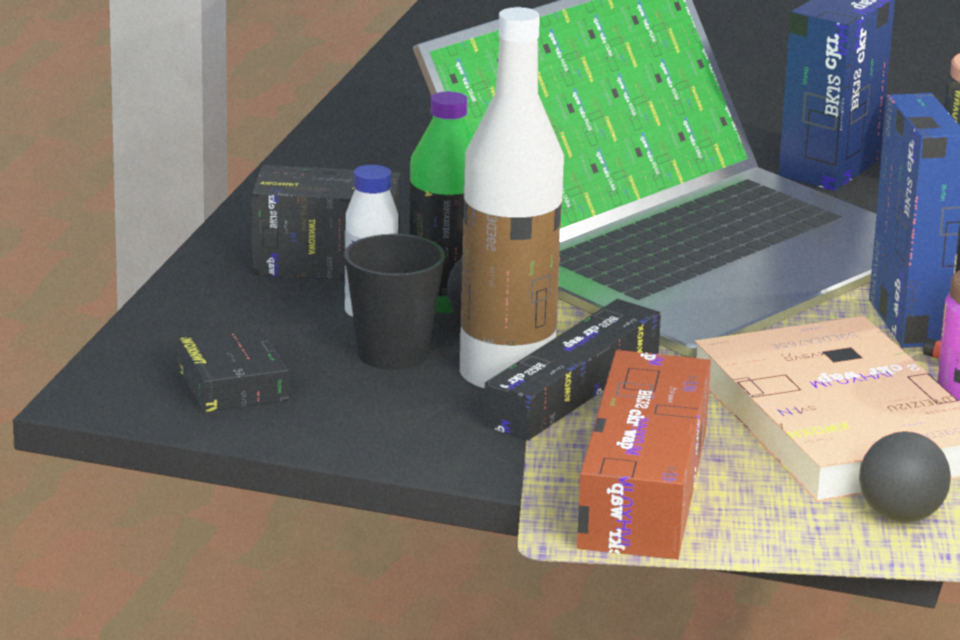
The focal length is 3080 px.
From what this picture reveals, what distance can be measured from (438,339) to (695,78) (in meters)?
0.442

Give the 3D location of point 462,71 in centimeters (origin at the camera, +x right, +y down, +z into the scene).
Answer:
(-1.5, -21.3, 264.2)

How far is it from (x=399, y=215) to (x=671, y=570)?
923 mm

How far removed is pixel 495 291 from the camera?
2.394m

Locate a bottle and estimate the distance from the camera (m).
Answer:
(511, 215), 2.364 m

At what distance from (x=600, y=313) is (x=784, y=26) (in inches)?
32.24

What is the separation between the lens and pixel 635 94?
2756 millimetres

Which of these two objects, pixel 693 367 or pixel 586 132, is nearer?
pixel 693 367

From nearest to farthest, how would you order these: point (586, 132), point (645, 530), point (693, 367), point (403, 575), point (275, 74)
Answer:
point (645, 530) → point (693, 367) → point (586, 132) → point (403, 575) → point (275, 74)

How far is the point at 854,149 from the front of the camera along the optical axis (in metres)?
2.824

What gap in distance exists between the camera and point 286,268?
2609mm

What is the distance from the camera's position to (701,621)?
3.343 meters

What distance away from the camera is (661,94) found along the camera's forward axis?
2775 mm

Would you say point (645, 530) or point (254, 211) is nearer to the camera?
point (645, 530)

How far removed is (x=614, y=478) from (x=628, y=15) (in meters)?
0.713

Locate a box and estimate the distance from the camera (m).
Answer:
(916, 218), 2.468 m

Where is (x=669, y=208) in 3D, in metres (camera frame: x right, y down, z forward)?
(0.168, -0.099, 2.734)

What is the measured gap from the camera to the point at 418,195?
2.523 metres

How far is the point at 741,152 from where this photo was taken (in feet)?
9.245
